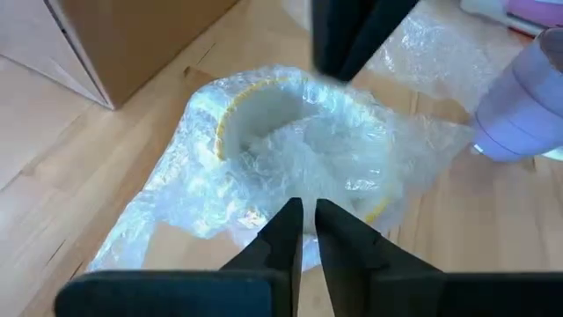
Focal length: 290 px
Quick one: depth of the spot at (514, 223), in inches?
Depth: 10.2 inches.
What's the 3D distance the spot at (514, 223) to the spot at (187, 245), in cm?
Around 28.5 centimetres.
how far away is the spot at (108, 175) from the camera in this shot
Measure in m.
The depth is 0.220 metres.
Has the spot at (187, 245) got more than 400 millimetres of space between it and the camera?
No
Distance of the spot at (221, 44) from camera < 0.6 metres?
Yes
